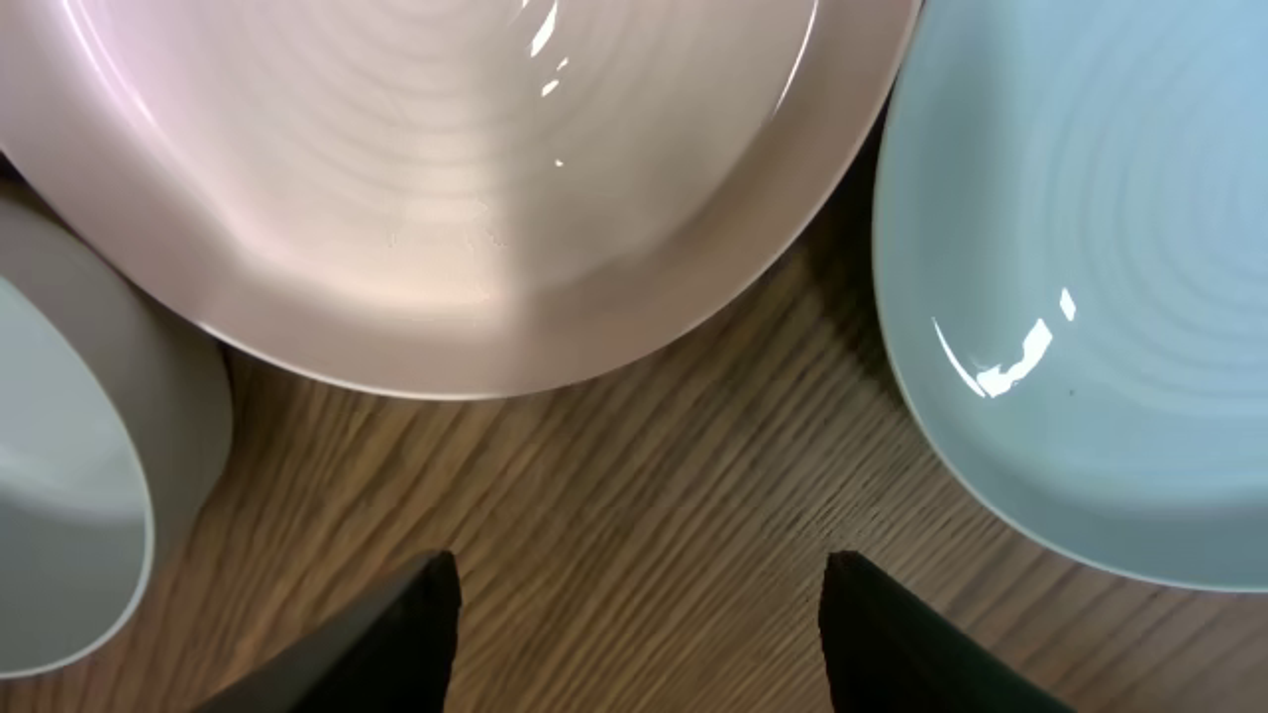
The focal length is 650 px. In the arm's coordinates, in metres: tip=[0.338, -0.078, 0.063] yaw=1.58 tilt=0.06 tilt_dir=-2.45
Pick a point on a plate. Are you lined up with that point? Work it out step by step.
Plate: at (446, 195)
Spot straight below the gripper: (641, 388)
Offset right in the image ≈ -0.046 m
Offset up in the image ≈ 0.047 m
Image right, in the arm's axes = (cos(yaw), sin(yaw)) = (cos(1.58), sin(1.58)) = (-0.009, 1.000)
Image up, in the arm's axes = (-sin(yaw), cos(yaw)) = (-1.000, -0.009)
Move = offset right · image right + offset up · image up = -0.046 · (-0.009, 1.000) + 0.047 · (-1.000, -0.009) = (-0.047, -0.046) m
Target = tip + move = (0.338, -0.078) + (-0.047, -0.046) = (0.291, -0.124) m
Length of the move = √((-0.047)² + (-0.046)²) = 0.066 m
Lined up (within 0.02 m)? 0.066 ≥ 0.02, so no
